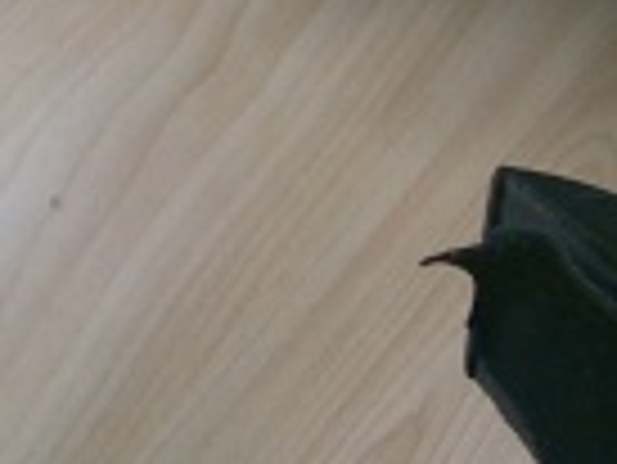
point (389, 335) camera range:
27.4 centimetres.
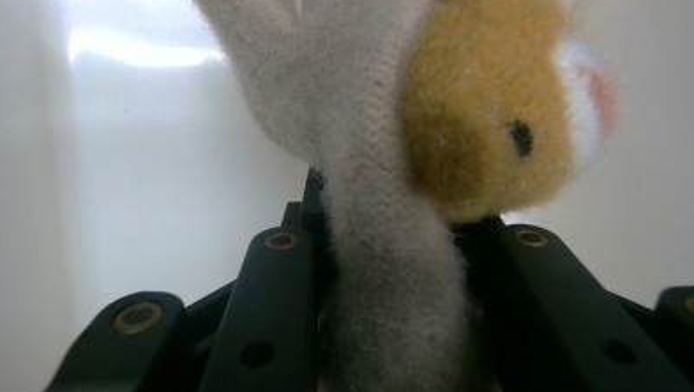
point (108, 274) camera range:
14.1 centimetres.
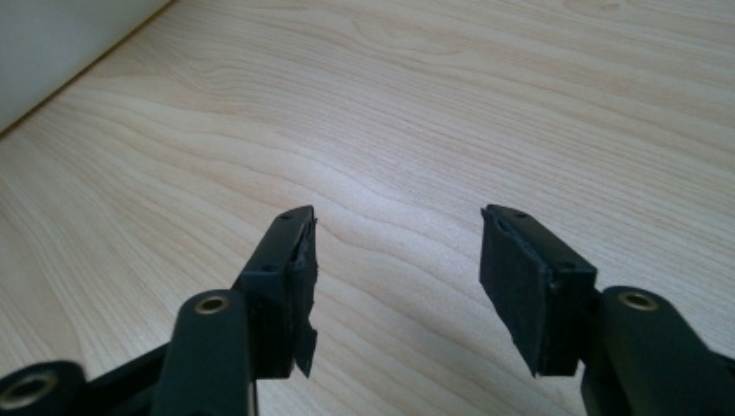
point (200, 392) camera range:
4.8 centimetres.
